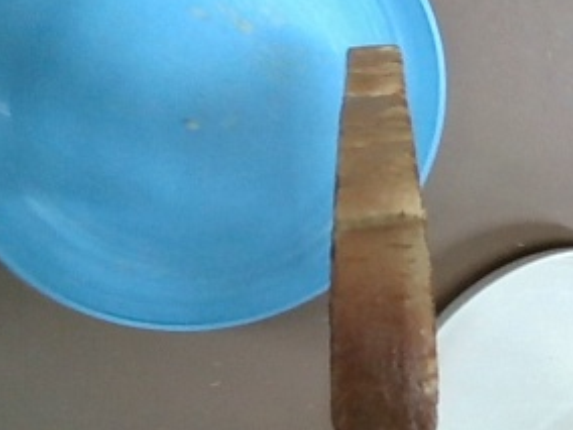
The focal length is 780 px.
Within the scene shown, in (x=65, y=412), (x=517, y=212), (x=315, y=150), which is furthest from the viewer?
(x=517, y=212)

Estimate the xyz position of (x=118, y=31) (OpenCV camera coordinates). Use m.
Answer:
(-0.065, -0.073, 0.322)

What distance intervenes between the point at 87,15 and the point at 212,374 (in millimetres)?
195

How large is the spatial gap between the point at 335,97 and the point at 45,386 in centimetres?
19.2

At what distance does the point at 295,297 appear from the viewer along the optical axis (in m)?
0.378

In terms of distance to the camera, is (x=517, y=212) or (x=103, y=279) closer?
(x=103, y=279)

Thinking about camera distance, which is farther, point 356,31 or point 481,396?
point 481,396

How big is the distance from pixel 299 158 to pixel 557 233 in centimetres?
18.0

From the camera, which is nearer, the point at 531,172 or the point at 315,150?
the point at 315,150

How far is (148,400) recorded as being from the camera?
0.417 m

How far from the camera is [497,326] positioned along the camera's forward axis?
18.23 inches

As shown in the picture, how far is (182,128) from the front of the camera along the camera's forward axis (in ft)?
1.139

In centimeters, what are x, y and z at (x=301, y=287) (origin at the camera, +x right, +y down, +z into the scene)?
(0.8, 3.4, 37.8)

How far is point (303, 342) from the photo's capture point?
0.430 metres

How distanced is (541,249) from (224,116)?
0.216 meters

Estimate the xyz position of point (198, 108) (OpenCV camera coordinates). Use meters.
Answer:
(-0.036, -0.046, 0.345)

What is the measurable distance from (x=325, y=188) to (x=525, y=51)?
126 mm

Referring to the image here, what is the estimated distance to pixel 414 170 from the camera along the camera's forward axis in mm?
159

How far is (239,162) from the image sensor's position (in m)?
0.361

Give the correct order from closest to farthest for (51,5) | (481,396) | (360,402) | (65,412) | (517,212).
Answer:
(360,402)
(51,5)
(65,412)
(517,212)
(481,396)

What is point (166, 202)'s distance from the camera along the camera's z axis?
1.180ft

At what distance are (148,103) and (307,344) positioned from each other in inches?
6.43

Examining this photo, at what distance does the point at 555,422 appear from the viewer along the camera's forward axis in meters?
0.524
